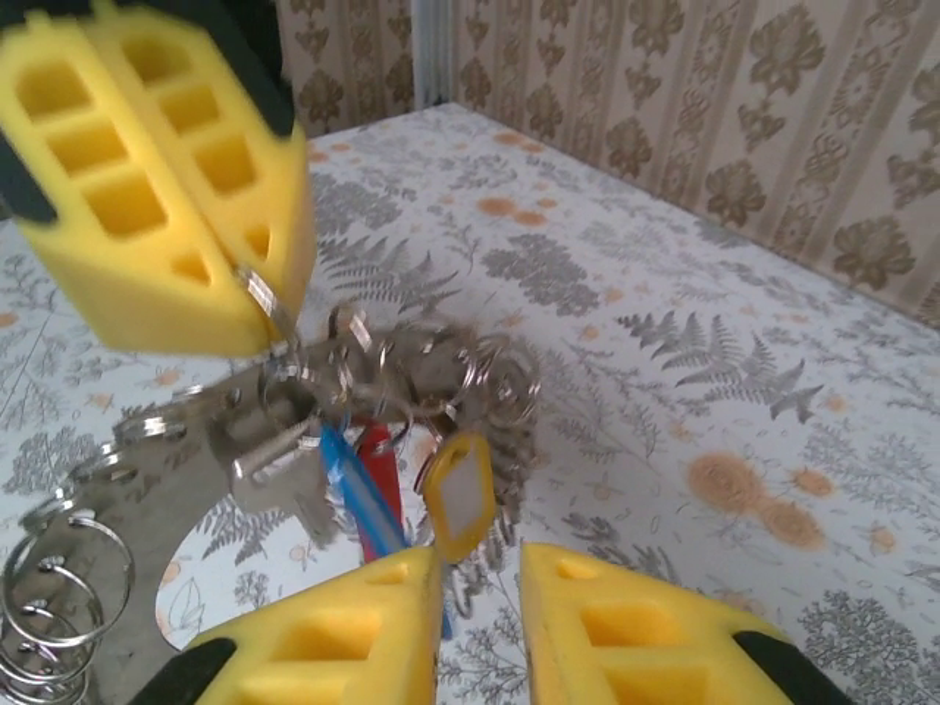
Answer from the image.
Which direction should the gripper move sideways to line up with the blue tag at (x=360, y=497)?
left
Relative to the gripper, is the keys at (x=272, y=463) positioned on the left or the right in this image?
left
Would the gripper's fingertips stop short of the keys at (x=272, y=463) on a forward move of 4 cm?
no
